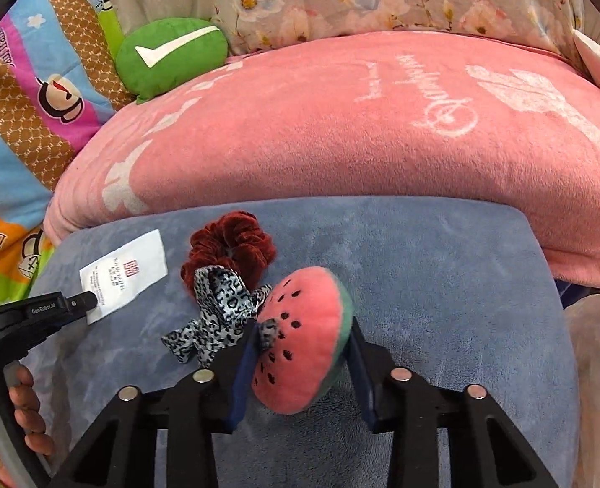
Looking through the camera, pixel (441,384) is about 10.7 cm away.
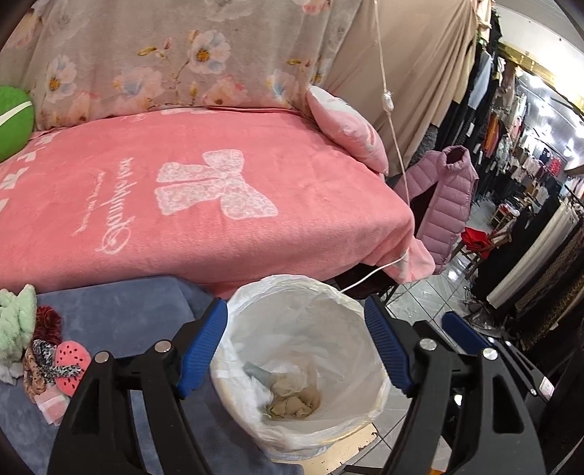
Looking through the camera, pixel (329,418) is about 28.2 cm away.
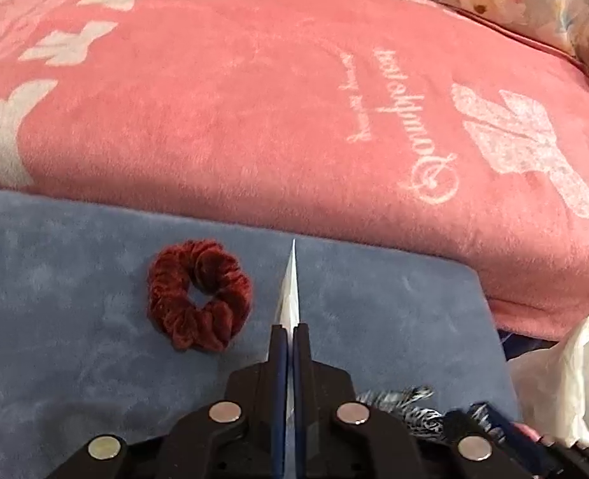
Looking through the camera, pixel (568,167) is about 42.8 cm away.
